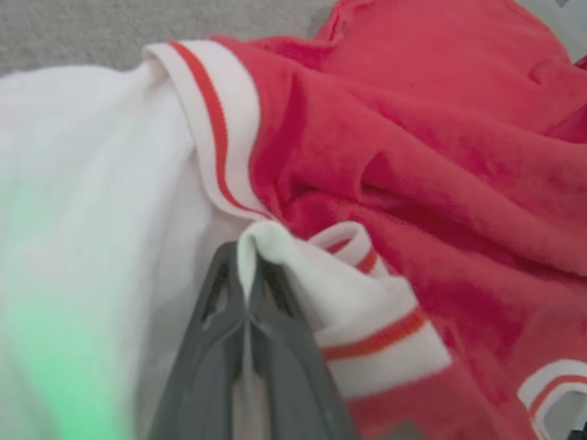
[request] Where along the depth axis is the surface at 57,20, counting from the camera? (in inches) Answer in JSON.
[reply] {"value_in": 5}
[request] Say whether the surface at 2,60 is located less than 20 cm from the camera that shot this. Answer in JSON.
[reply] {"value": true}
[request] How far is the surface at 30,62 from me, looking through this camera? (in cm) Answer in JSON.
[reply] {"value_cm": 11}
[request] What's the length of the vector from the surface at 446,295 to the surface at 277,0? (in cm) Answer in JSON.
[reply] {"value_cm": 14}
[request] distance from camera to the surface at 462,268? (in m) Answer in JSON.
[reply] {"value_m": 0.16}
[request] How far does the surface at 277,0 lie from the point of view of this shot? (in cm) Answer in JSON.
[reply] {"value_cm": 18}
